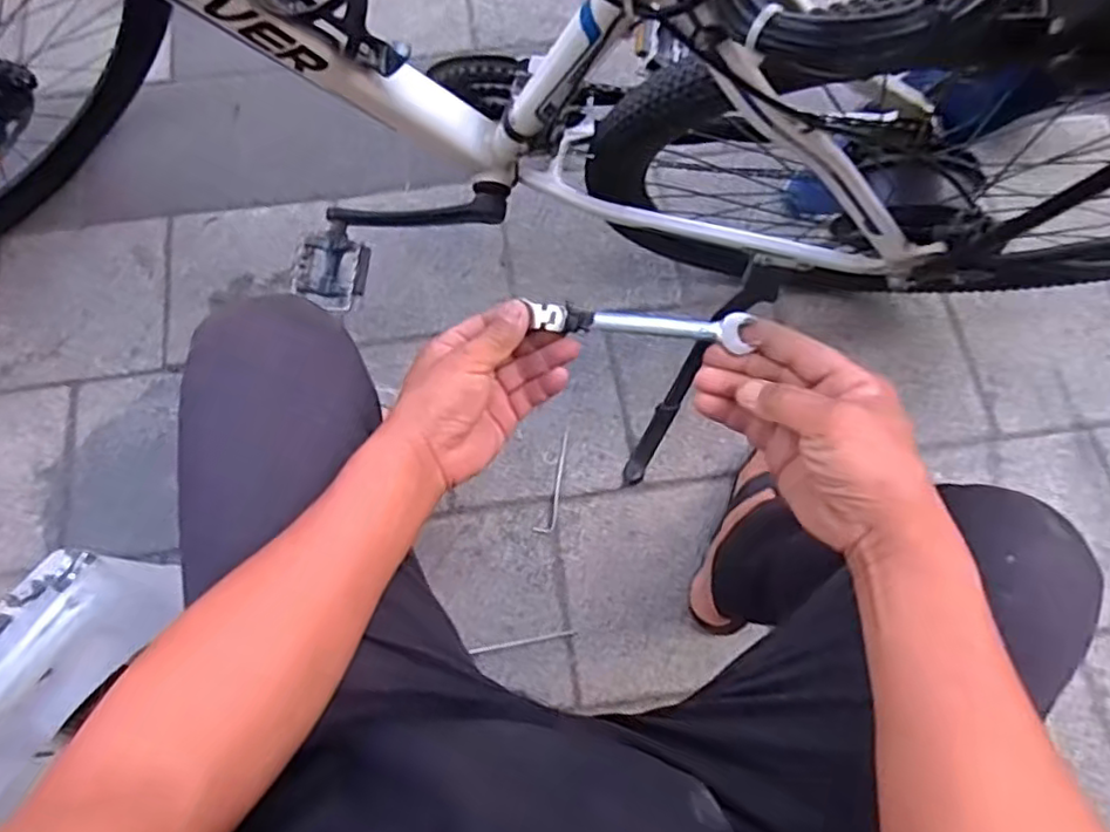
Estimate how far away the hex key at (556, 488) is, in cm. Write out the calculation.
Edges: (568, 430), (535, 533)
Real size ≈ 14.5 cm
Apparent size = √((568 - 535)² + (533 - 430)²) = 108 px
Focal length ≈ 720 px
Depth = focal length × real size / apparent size = 720 × 14.5 / 108 = 96.7 cm
